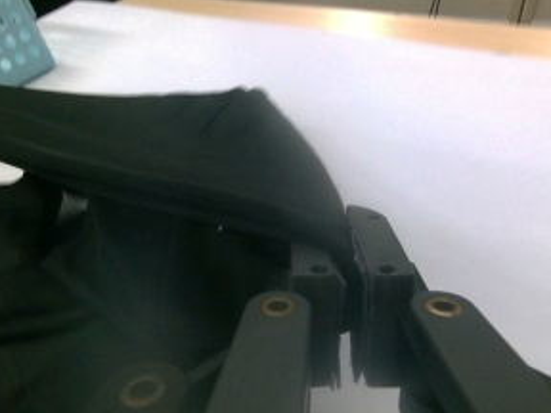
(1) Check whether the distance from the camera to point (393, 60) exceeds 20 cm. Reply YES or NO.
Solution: YES
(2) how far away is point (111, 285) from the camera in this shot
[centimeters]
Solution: Somewhere near 18.5 cm.
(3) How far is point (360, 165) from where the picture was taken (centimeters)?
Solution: Depth: 24.8 cm.
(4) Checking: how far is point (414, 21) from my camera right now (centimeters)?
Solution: About 42.5 cm from the camera.
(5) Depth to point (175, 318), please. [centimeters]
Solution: Point (175, 318) sits about 16.5 cm away.
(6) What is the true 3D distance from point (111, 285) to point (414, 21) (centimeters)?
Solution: That's roughly 39.3 cm.
